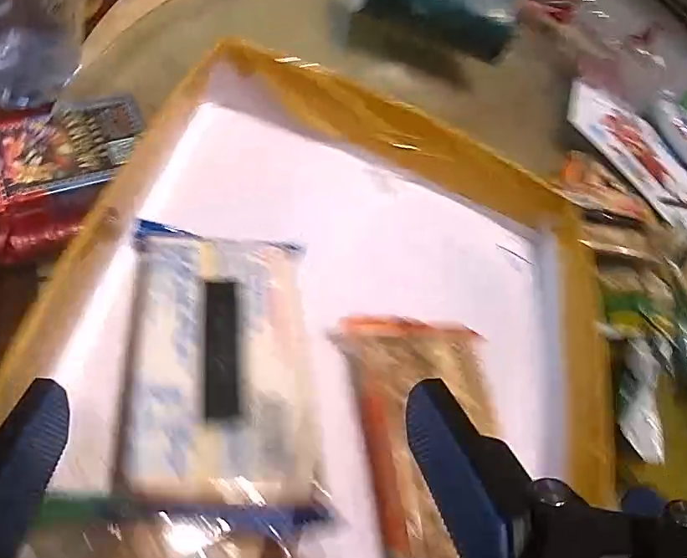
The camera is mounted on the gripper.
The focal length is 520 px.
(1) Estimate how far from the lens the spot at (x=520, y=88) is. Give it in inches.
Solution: Its depth is about 19.8 inches.
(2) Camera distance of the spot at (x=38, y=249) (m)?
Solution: About 0.199 meters.
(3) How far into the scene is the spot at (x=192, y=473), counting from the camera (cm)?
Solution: About 12.8 centimeters.
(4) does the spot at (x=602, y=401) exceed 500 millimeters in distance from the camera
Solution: No.
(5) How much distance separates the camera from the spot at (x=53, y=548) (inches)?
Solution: About 4.6 inches from the camera.
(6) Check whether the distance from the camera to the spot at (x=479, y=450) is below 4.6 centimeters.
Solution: No.
